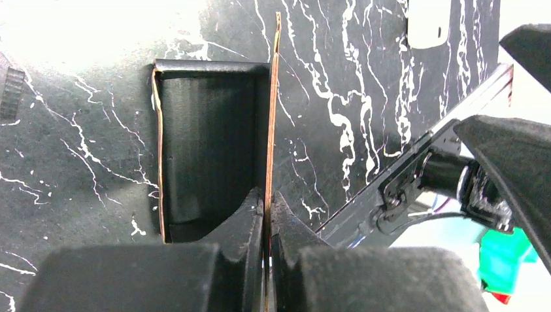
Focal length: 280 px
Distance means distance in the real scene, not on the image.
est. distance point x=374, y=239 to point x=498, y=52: 39.6 centimeters
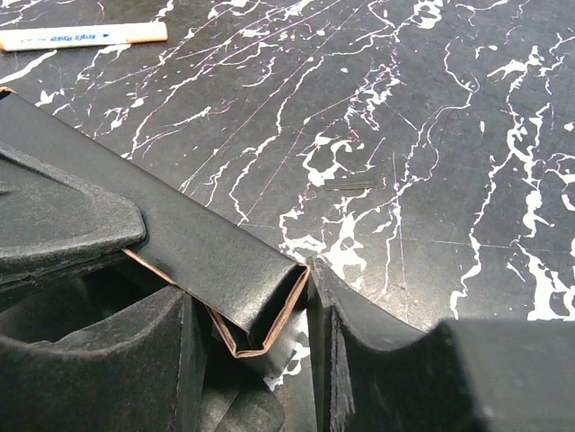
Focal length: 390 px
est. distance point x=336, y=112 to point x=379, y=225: 8.9 centimeters
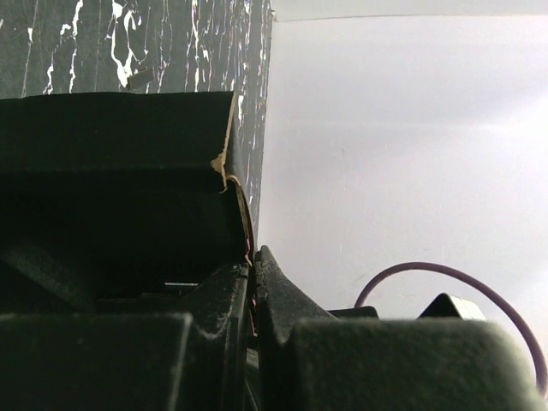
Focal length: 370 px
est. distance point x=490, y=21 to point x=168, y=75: 75.9 centimeters
